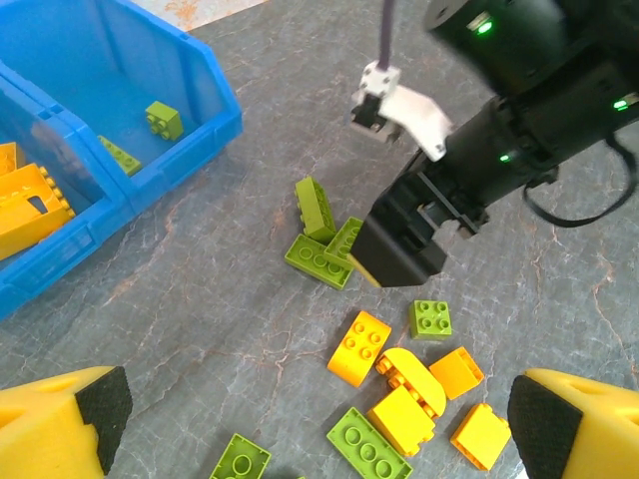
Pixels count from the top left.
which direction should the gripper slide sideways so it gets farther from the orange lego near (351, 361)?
left

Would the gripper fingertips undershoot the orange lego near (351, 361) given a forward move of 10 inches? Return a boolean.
False

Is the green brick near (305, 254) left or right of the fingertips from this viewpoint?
left

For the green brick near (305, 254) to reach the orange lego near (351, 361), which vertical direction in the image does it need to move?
down

